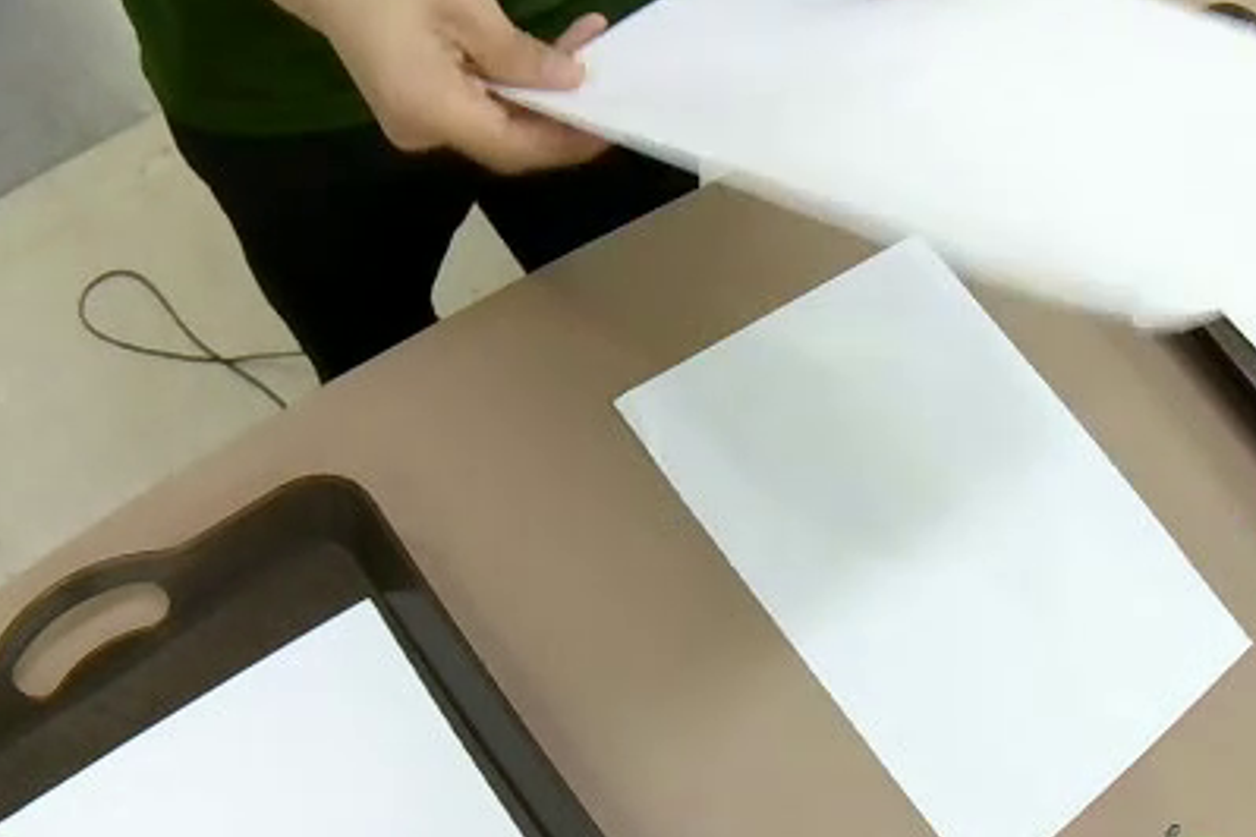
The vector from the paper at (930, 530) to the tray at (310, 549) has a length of 0.298 m.
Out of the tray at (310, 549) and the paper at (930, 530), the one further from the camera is the paper.
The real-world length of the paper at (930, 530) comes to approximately 0.295 m.
